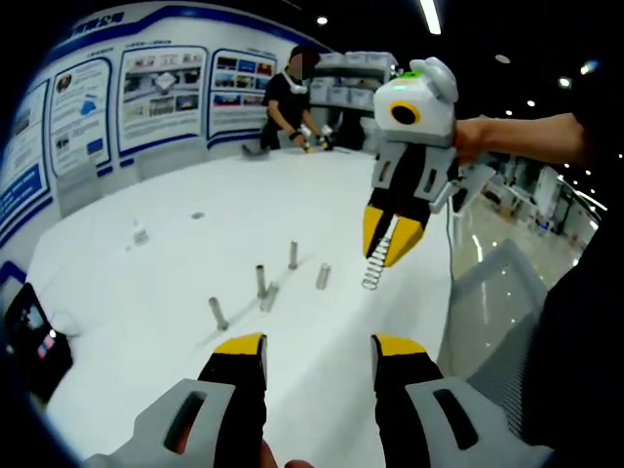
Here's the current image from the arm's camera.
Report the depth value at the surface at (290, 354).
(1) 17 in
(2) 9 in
(2)
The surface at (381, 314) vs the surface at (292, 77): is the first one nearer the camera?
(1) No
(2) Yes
(2)
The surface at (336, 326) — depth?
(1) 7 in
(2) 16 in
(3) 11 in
(3)
